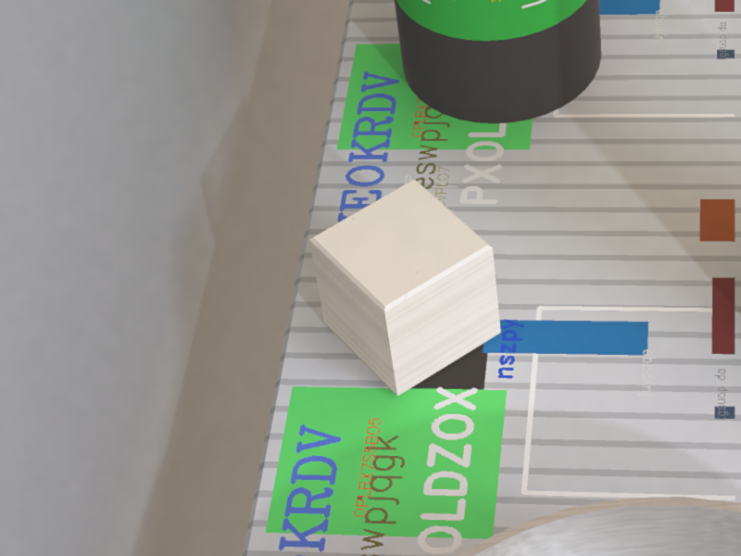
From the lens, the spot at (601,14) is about 813 mm away.
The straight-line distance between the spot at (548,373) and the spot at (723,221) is 91 mm.
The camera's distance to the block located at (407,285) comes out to 665 mm.
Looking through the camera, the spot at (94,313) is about 647 mm away.
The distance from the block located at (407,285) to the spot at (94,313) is 99 mm.
